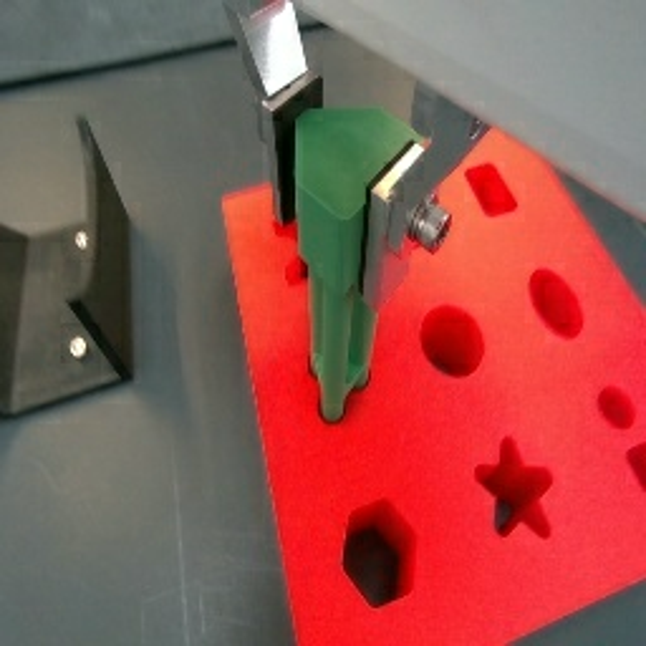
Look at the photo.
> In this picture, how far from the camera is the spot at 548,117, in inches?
2.5 in.
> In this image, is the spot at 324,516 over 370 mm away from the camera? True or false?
False.
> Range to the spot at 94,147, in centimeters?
26.4 cm.
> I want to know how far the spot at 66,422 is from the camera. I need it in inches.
9.9 in.
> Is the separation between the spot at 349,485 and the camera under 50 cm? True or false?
True.
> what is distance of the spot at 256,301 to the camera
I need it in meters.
0.229 m.
